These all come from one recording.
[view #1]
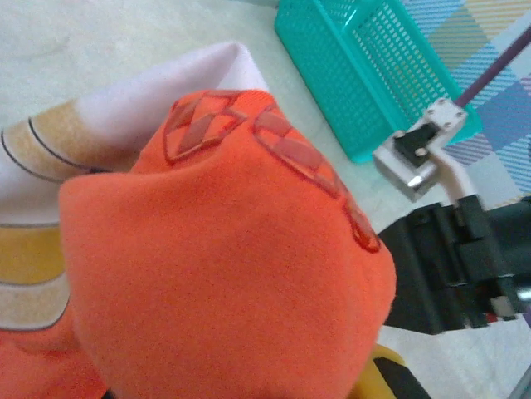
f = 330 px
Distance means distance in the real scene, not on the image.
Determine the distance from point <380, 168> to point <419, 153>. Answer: 28 mm
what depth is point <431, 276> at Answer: 166 mm
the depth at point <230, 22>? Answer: 499 mm
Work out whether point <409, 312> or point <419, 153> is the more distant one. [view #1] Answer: Point <419, 153>
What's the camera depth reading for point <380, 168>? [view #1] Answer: 226 mm
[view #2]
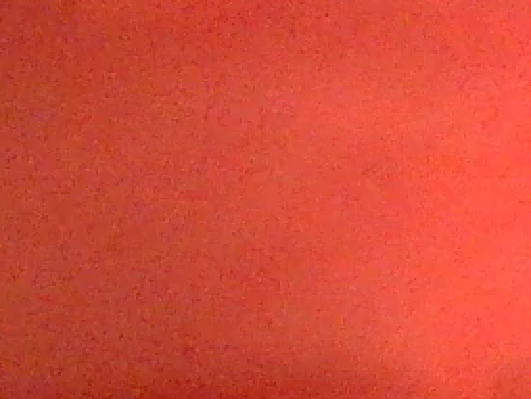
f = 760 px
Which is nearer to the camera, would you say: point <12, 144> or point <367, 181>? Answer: Point <12, 144>
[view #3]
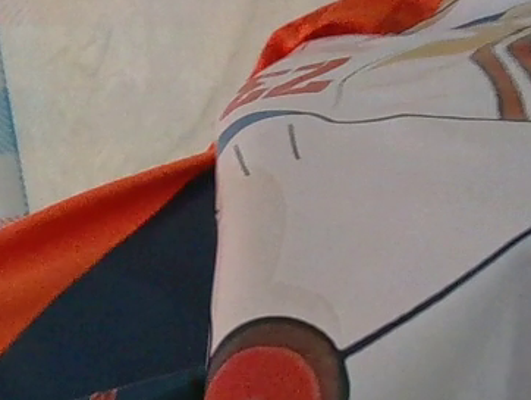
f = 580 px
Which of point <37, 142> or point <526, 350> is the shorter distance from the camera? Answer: Point <526, 350>
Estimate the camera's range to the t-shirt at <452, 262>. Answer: 71 mm
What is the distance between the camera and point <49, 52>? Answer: 594 mm
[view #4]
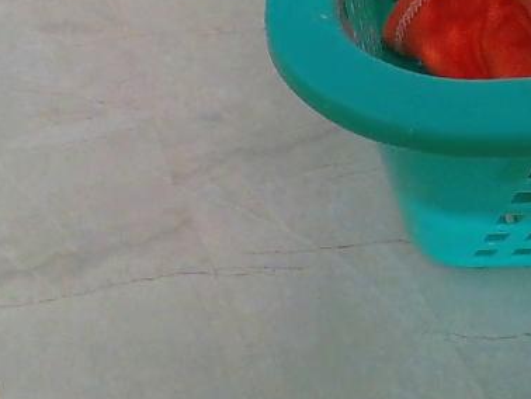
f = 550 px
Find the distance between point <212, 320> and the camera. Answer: 180 mm
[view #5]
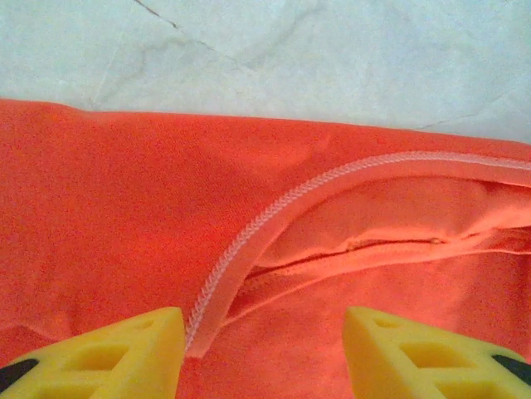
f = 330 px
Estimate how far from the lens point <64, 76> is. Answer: 113 mm
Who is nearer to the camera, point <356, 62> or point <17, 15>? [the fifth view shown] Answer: Point <17, 15>
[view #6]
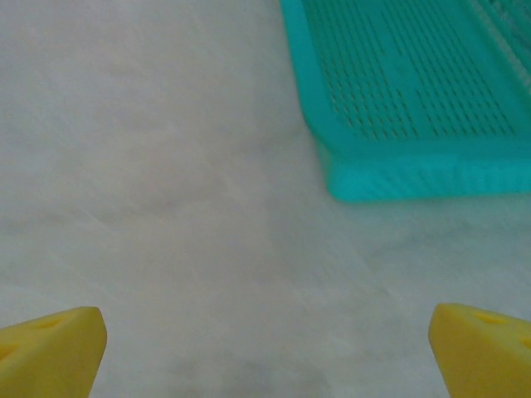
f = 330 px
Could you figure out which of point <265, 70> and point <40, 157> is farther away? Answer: Point <265, 70>
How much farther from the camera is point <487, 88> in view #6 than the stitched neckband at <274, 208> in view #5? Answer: 177 mm
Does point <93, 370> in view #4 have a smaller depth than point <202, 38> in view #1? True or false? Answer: True
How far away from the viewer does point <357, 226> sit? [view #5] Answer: 139 mm
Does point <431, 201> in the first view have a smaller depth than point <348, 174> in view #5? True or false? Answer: False
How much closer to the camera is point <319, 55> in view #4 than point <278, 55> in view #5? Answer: 31 mm
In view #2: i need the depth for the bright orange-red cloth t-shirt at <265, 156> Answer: 98 mm
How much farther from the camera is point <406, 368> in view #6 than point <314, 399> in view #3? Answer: 130 mm
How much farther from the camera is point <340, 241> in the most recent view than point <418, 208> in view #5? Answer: 86 mm
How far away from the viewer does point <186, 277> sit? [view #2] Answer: 92 mm
